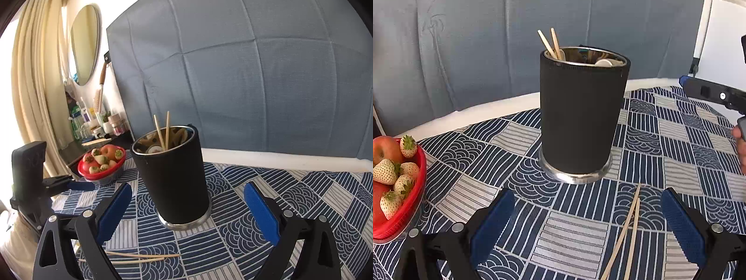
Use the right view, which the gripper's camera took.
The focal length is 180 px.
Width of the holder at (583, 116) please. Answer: Around 9.6 centimetres across.
